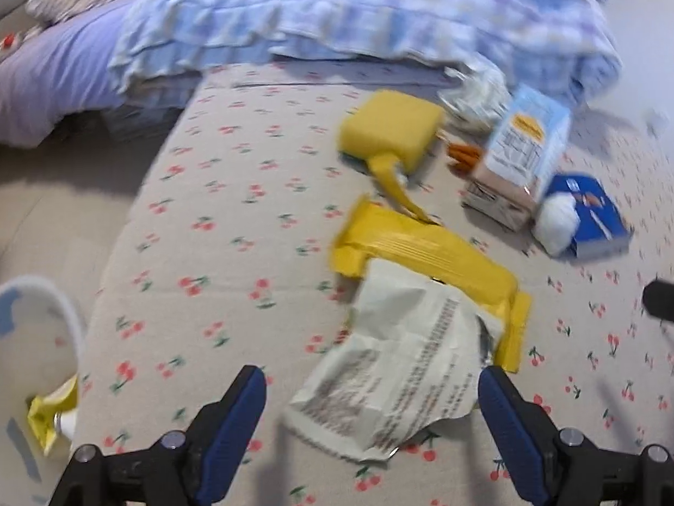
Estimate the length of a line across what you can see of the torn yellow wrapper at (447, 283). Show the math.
Actual span ≈ 11.8 cm
Edge pixels: (345, 224), (524, 327)
Span in the image = sqrt((524 - 345)^2 + (327 - 224)^2) = 207 px
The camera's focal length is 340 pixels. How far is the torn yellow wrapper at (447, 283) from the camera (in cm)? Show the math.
Depth = focal length * actual span / span in the image = 340 * 11.8 / 207 = 19.4 cm
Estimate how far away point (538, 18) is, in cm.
25.8
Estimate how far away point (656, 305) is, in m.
0.12
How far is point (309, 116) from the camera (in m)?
0.27
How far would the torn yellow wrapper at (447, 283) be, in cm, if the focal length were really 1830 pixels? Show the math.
Depth = focal length * actual span / span in the image = 1830 * 11.8 / 207 = 104.3 cm
